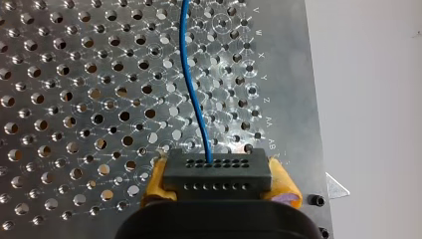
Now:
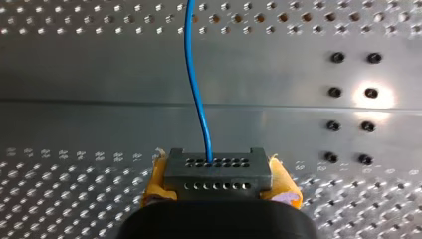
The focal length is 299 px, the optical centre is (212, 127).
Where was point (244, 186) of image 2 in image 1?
moved
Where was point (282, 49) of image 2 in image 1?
out of view
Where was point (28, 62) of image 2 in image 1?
out of view
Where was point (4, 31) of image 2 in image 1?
out of view
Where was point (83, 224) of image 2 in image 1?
out of view
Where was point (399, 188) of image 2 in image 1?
out of view
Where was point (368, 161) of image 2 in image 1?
out of view
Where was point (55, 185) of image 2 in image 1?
out of view
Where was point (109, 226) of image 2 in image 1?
out of view
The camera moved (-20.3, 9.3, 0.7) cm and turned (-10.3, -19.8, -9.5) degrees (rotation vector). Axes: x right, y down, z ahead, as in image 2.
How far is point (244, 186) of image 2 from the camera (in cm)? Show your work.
In image 1: it moved, so can't triangulate
Depth ~ 11.7 cm
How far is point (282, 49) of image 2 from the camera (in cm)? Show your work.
In image 1: out of view, so can't triangulate
Depth ~ 26.8 cm
